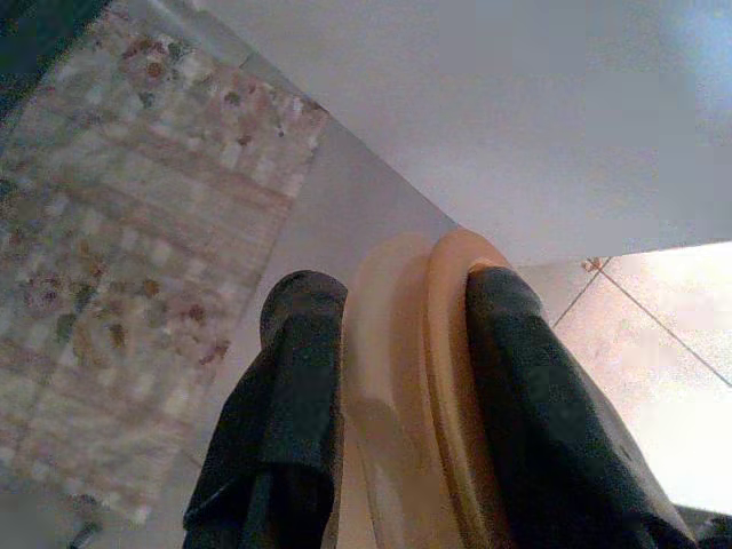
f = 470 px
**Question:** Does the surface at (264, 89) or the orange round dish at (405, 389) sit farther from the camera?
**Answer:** the surface at (264, 89)

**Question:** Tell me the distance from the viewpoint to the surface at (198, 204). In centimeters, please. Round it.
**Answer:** 64 cm

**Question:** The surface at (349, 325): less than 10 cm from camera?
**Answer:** yep

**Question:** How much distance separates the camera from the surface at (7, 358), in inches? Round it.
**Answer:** 25 in

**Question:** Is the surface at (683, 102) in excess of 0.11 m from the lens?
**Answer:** yep

